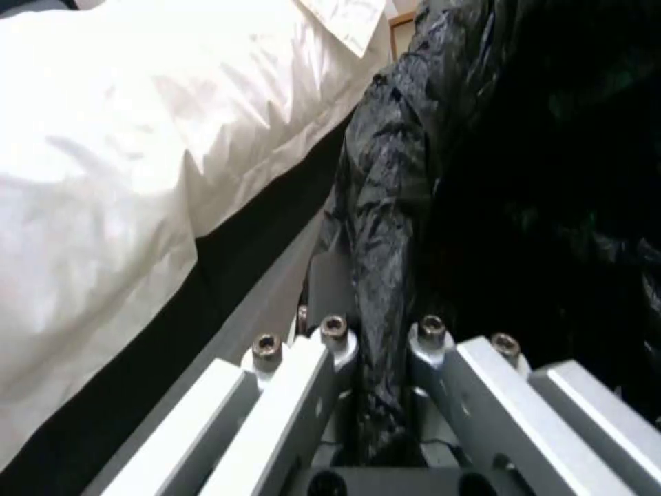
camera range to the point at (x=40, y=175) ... 29.2 cm
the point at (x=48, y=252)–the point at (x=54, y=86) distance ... 11.9 cm
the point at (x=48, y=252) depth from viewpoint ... 29.5 cm
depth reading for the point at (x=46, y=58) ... 31.8 cm
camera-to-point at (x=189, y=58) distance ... 43.6 cm
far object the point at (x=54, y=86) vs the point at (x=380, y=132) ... the point at (x=54, y=86)
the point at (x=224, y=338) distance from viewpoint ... 52.2 cm
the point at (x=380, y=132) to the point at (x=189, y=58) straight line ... 40.8 cm
